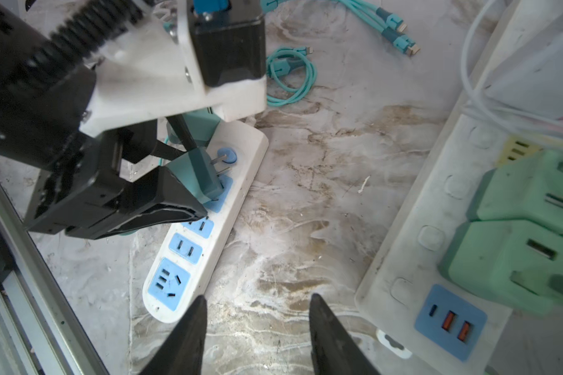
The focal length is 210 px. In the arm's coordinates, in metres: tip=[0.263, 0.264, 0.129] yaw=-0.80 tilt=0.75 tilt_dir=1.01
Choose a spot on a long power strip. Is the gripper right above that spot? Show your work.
Long power strip: pixel (180, 274)
Spot straight below the gripper: (284, 274)
Error right in the picture ≈ -0.093 m
Error up in the picture ≈ 0.000 m
Picture right, in the arm's axes = (cos(yaw), sin(yaw)) = (cos(-0.80), sin(-0.80)) = (0.697, -0.717)
Picture up, in the arm's axes = (-sin(yaw), cos(yaw)) = (0.717, 0.697)
Move = error right * picture right + error up * picture up = -0.093 * (0.697, -0.717) + 0.000 * (0.717, 0.697) = (-0.065, 0.067) m
Target = tip + move = (0.263, 0.264) + (-0.065, 0.067) = (0.198, 0.331) m
Length of the move = sqrt((-0.065)^2 + 0.067^2) = 0.093 m
Lined up (within 0.02 m)? 0.093 >= 0.02, so no
